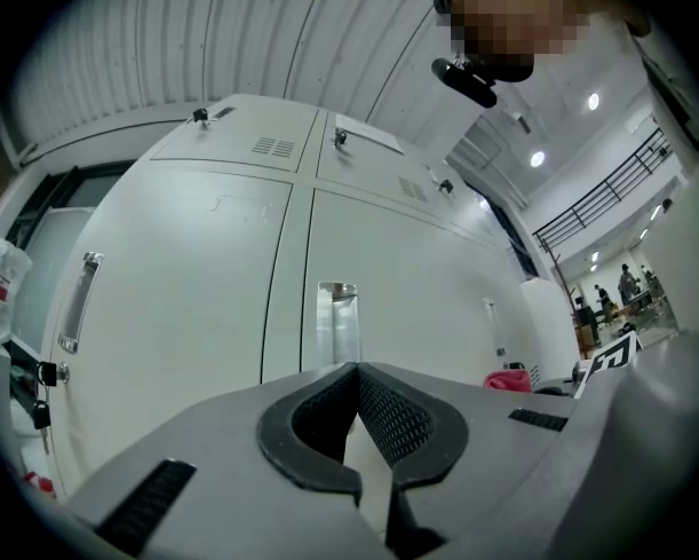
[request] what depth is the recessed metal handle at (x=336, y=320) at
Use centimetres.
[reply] About 16.1 cm
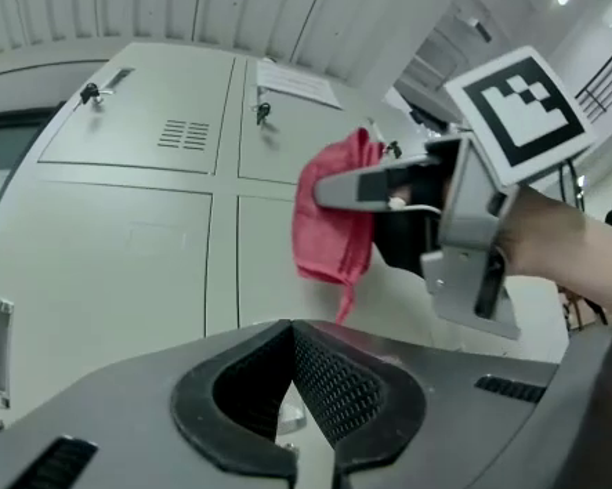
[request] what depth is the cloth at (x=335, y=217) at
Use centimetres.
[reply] About 16.8 cm
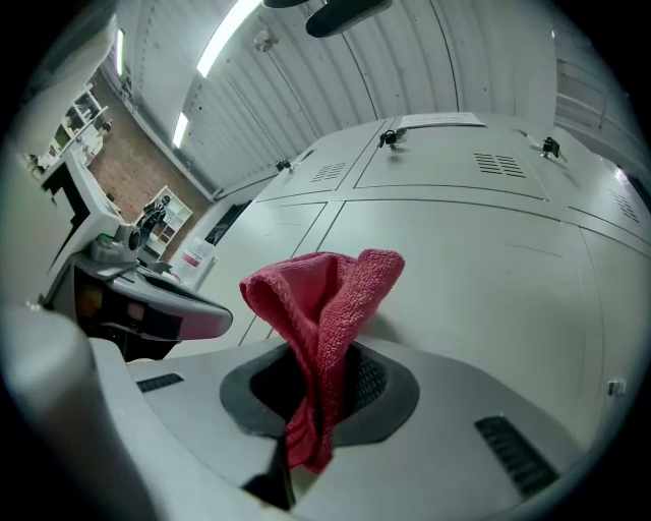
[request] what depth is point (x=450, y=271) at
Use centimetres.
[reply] About 9.7 cm
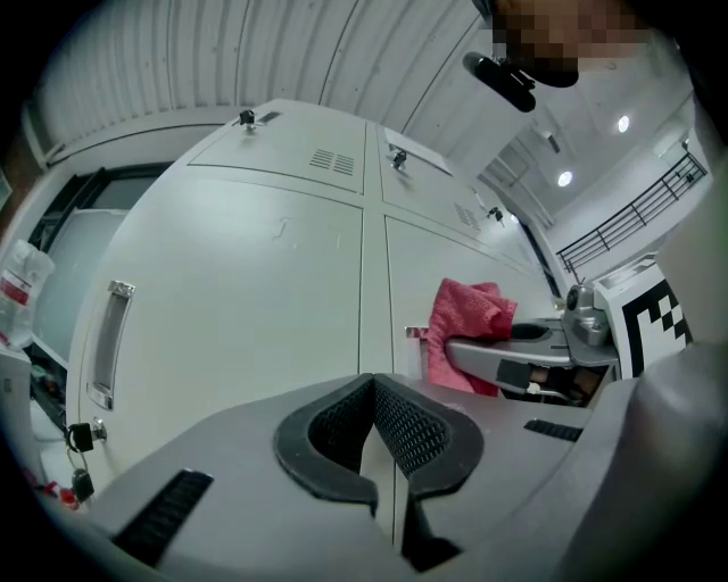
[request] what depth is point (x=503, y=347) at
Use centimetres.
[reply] About 11.1 cm
